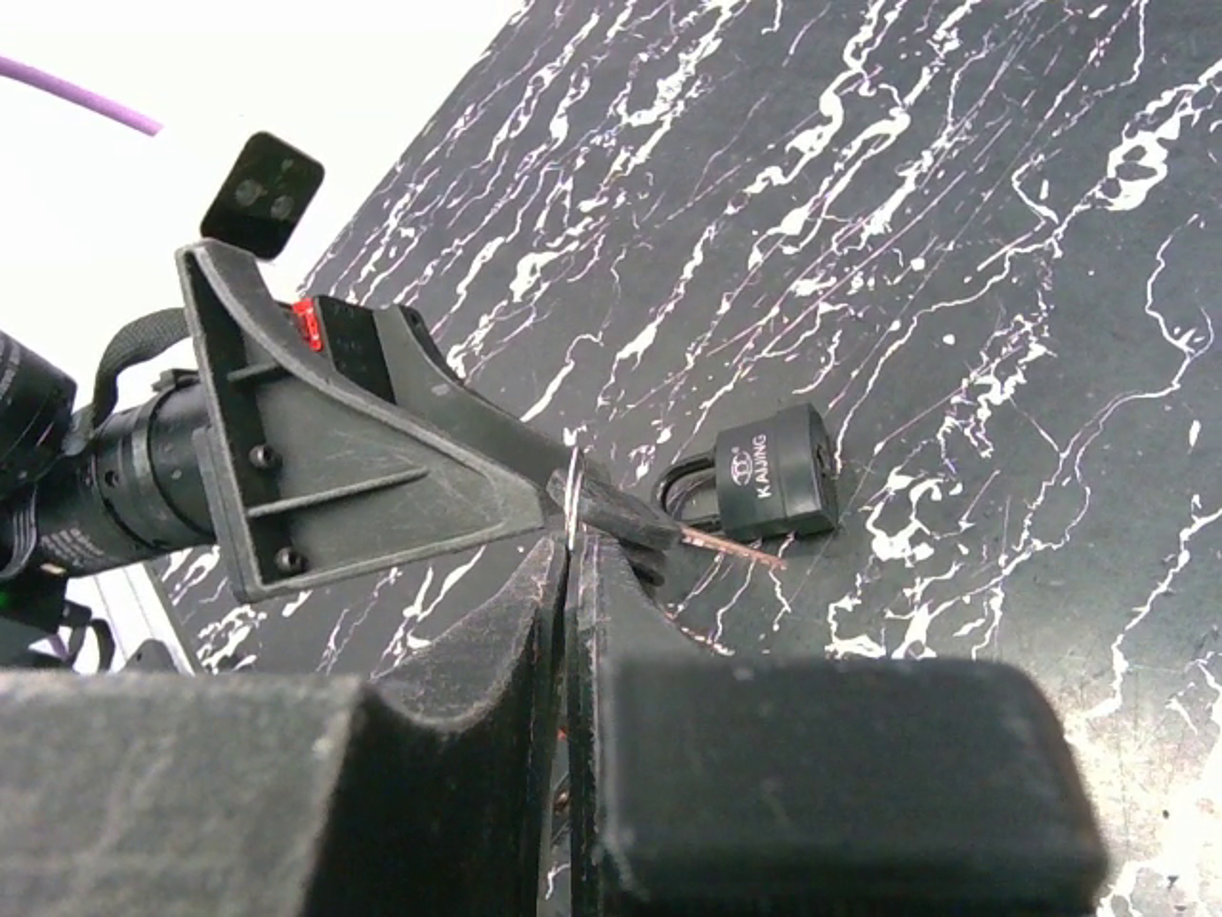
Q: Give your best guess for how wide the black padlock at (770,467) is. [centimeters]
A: Around 5.3 cm.
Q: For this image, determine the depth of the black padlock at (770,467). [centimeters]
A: Around 33.2 cm.
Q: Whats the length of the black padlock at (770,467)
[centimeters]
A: Around 8.8 cm.
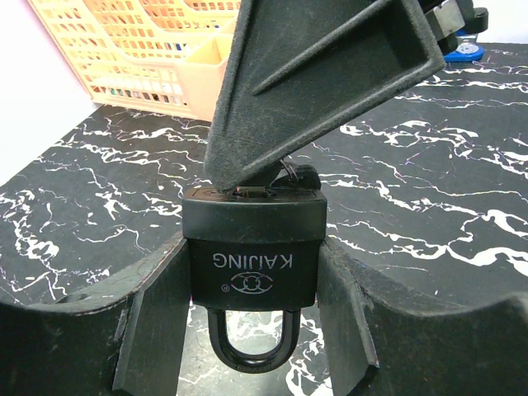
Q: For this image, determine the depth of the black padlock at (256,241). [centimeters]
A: Around 12.0 cm.
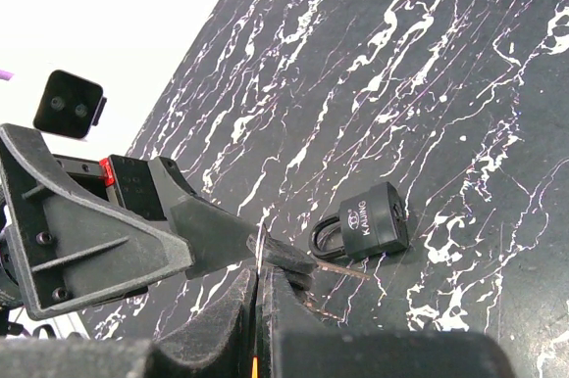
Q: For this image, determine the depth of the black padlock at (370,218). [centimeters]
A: Around 31.3 cm.
